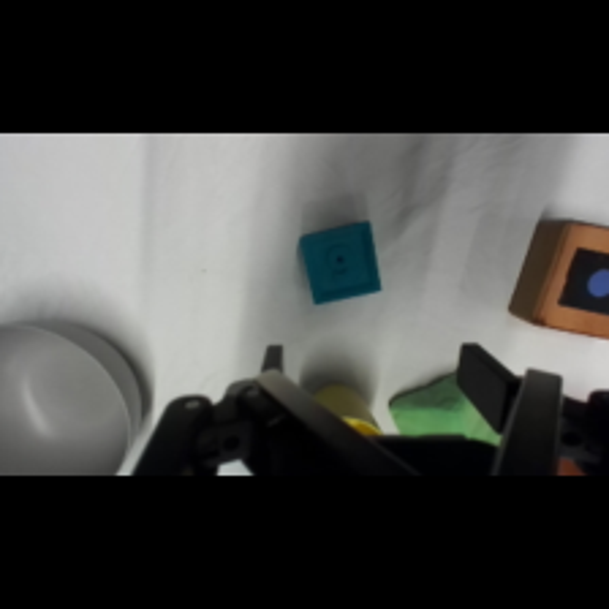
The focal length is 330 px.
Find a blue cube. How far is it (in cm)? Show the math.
Location: (341, 262)
Edge pixels: (334, 228), (349, 297)
Span in the image = √((349 − 334)² + (297 − 228)²) = 71 px
Actual span ≈ 5.6 cm
Distance from the camera = focal length × actual span ÷ span in the image = 330 × 5.6 ÷ 71 = 26.0 cm
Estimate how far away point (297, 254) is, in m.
0.307
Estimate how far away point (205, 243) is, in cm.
30.7
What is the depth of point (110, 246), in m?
0.309
